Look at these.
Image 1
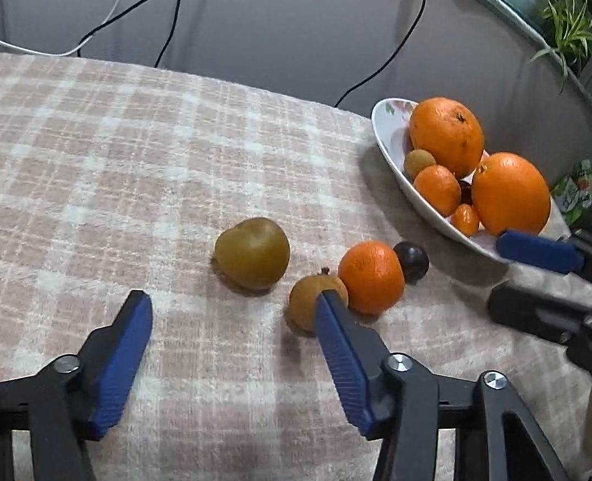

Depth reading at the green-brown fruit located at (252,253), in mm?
144 mm
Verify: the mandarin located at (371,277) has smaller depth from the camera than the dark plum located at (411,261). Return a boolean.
True
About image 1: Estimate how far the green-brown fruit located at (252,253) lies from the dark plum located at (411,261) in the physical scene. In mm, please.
101 mm
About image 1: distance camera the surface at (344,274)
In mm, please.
165 mm
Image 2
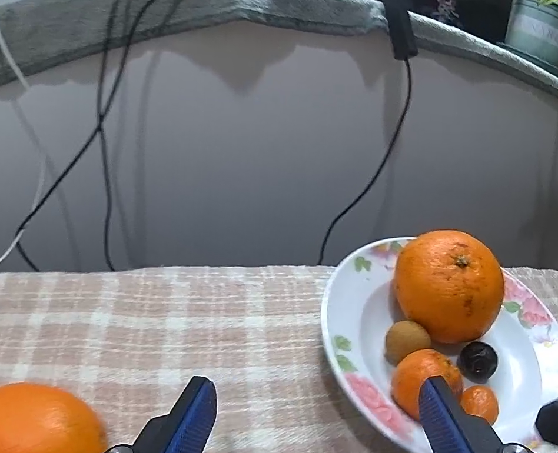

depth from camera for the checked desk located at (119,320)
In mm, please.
199 mm
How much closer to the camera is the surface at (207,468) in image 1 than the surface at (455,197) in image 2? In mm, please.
318 mm
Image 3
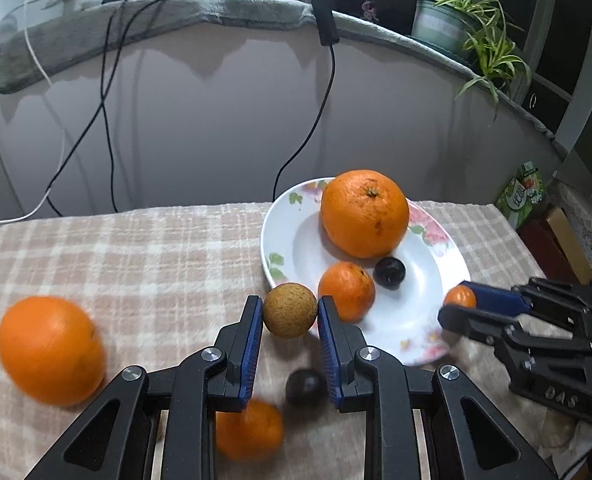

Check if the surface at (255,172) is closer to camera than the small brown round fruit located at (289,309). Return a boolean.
False
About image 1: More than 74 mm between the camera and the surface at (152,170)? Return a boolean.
True
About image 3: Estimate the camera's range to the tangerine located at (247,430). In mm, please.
97 mm
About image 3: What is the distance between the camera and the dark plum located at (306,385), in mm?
130 mm
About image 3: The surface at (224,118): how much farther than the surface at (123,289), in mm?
155 mm
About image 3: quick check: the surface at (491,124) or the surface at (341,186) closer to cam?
The surface at (341,186)
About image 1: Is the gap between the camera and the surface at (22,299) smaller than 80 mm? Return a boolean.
False
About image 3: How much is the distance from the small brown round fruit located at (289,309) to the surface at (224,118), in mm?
292 mm
